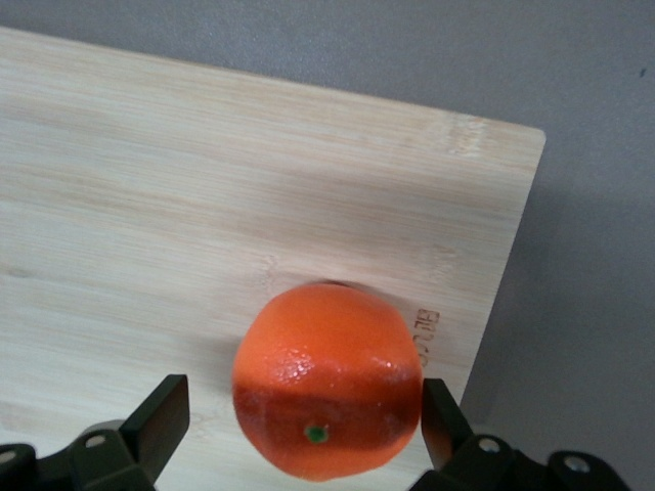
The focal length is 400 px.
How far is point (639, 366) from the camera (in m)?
0.197
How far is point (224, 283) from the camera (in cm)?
18.6
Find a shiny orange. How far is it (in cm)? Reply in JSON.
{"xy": [328, 380], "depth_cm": 13.2}
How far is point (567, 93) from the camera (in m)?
0.166
